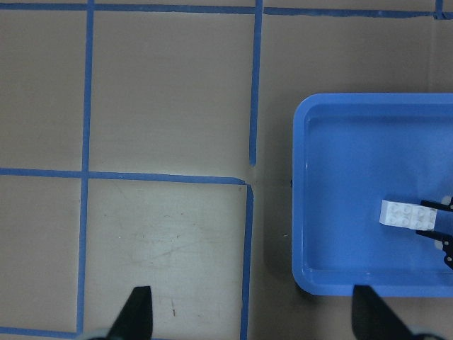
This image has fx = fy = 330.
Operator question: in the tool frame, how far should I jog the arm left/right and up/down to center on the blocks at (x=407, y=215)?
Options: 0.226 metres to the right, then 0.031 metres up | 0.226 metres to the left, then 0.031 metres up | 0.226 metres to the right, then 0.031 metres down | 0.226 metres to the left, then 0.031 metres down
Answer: 0.226 metres to the right, then 0.031 metres down
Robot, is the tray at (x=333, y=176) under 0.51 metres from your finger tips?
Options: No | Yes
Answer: Yes
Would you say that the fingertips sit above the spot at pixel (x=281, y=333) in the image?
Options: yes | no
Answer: yes
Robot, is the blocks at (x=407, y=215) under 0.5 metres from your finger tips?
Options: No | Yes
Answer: Yes
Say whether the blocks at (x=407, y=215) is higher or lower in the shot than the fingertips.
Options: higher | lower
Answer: higher
